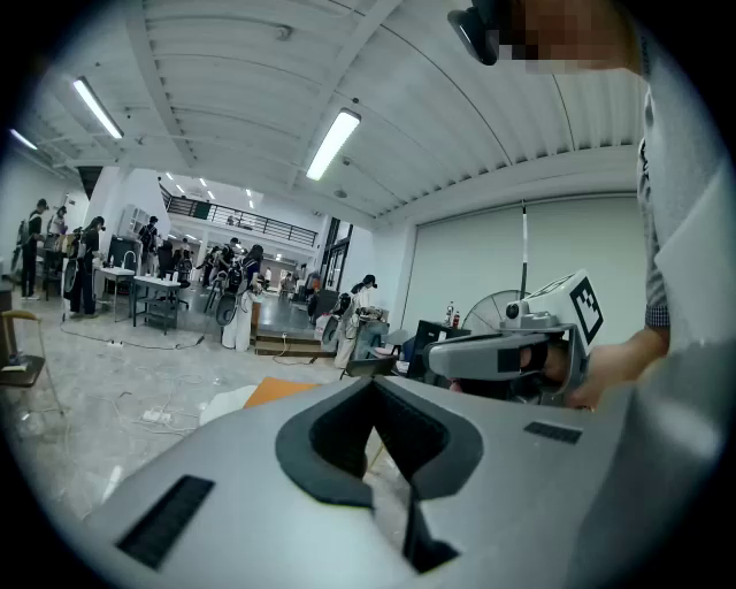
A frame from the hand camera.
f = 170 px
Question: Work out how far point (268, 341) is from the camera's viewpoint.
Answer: 255.7 centimeters

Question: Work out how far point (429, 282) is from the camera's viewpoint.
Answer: 252.5 centimeters

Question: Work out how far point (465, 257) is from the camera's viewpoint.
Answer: 208.0 centimeters

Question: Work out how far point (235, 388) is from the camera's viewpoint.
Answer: 135.0 centimeters

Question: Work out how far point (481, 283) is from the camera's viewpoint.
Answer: 184.7 centimeters

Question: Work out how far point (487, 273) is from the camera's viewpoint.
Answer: 180.2 centimeters

